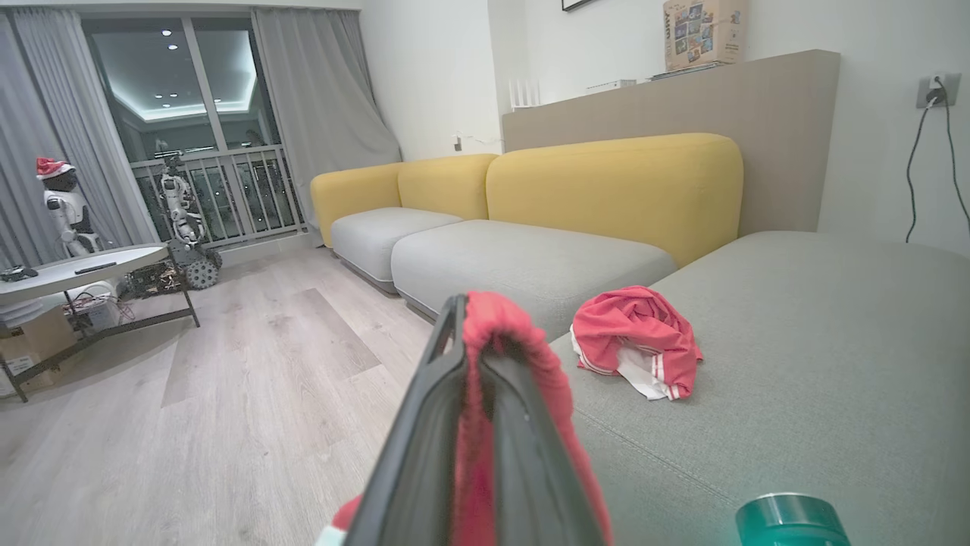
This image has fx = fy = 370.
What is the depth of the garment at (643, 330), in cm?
55.9
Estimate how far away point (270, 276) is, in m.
2.718
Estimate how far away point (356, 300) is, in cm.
203.9
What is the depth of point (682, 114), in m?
1.374
